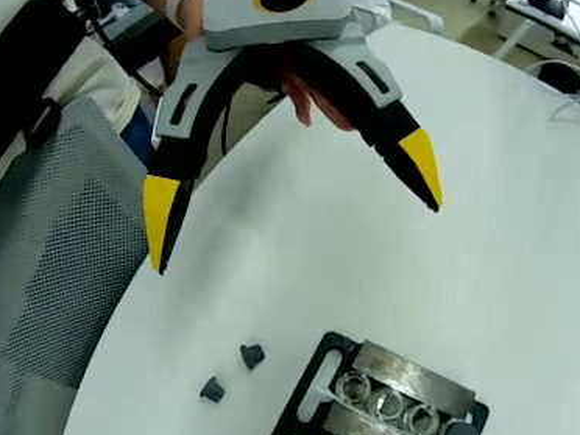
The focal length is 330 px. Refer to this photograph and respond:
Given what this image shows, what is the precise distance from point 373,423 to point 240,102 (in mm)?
1635

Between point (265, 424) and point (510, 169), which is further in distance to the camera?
point (510, 169)

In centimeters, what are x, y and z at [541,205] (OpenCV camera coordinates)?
(25.1, -2.8, 26.8)

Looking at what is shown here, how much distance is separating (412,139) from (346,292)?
12.5 cm

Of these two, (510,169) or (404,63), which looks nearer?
(510,169)

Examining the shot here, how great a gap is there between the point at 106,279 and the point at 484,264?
35.7cm

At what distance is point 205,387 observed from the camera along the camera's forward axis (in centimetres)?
21.1

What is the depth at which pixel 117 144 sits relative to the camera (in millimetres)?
272

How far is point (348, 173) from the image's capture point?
0.308 metres

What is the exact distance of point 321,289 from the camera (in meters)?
0.249

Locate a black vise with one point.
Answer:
[312,398]

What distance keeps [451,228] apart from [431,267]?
45 millimetres

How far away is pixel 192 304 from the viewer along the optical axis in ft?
0.847

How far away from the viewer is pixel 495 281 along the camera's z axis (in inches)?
9.11

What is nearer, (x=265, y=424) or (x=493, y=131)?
(x=265, y=424)

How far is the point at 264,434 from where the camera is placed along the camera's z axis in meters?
0.196

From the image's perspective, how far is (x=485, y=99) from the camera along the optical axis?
1.209 ft

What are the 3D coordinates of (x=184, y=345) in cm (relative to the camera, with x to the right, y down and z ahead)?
(-8.8, 9.5, 24.1)
